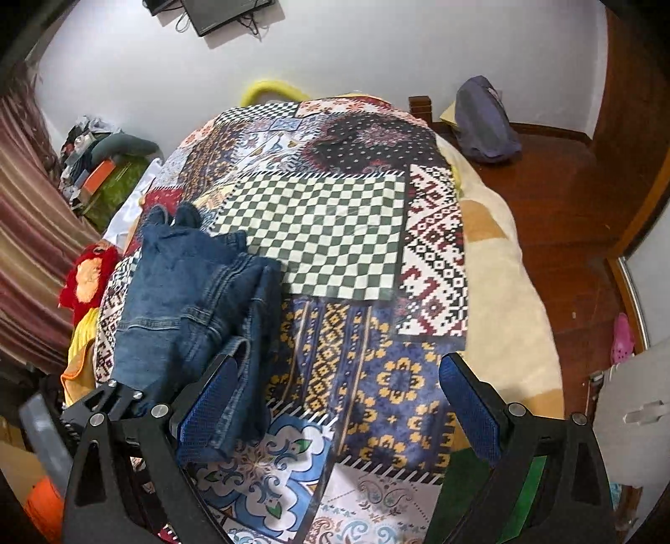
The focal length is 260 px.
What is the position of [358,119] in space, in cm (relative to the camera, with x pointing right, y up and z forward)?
(4.4, 34.4, 46.2)

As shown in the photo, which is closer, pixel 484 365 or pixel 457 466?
pixel 457 466

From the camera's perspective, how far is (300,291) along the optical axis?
0.283m

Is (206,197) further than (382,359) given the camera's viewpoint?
Yes

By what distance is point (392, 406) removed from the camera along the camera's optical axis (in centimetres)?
19.9

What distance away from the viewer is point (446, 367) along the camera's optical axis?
0.102 m

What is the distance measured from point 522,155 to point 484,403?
1629mm

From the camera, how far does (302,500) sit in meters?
0.164

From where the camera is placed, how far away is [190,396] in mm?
74

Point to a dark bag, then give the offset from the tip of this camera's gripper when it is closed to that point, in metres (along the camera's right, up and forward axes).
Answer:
[485, 121], offset (0.747, 0.851, 0.820)

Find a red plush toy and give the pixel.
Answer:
[87, 275]

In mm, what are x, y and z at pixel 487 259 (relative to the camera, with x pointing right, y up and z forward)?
(159, 26, 240)

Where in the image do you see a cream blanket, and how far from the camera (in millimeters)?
[502,268], 230 millimeters

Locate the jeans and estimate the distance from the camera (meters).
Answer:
(184,301), 0.207 meters

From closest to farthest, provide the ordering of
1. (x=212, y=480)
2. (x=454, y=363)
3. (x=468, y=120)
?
(x=454, y=363), (x=212, y=480), (x=468, y=120)

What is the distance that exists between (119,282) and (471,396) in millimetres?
640

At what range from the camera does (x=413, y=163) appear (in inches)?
13.73

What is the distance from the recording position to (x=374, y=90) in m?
1.101

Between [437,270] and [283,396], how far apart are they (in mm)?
199

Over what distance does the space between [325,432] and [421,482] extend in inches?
3.79

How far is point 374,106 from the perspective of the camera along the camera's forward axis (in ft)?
1.672
